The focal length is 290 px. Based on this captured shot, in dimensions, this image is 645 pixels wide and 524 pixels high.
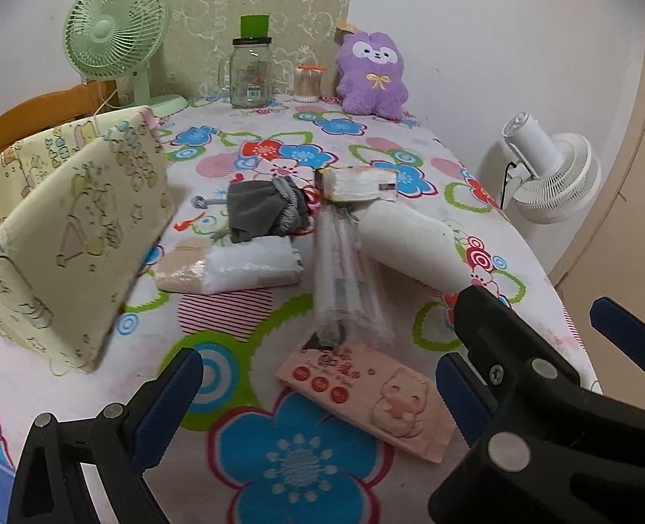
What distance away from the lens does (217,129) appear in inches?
15.03

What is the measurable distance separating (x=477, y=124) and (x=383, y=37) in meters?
0.349

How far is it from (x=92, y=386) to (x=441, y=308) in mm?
222

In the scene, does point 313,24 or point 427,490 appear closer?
point 427,490

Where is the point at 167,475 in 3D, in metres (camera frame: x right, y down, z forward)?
(-0.070, 0.097, 0.090)

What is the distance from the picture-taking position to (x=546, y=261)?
3.396ft

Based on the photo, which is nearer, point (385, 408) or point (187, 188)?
point (385, 408)

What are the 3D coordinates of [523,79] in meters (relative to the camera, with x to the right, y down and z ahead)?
(0.549, -0.502, 0.523)

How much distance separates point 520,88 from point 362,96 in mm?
511

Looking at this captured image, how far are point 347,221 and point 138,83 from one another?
56.0cm

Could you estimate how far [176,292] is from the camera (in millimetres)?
166

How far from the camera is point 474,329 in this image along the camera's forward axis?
81mm

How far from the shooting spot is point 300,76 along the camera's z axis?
486 millimetres

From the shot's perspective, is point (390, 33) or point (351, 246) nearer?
point (351, 246)

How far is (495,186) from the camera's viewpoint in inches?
30.44

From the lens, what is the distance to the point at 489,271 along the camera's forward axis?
21.0cm

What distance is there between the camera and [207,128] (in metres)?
0.384

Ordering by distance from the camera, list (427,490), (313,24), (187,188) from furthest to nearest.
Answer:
(313,24) → (187,188) → (427,490)

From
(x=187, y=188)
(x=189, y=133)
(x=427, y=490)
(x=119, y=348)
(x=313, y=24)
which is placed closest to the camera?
(x=427, y=490)

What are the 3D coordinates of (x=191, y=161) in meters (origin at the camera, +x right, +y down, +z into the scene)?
(-0.152, -0.117, 0.297)

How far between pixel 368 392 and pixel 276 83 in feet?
2.149

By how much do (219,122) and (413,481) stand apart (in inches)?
19.42

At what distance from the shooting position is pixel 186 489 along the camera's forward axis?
0.088m
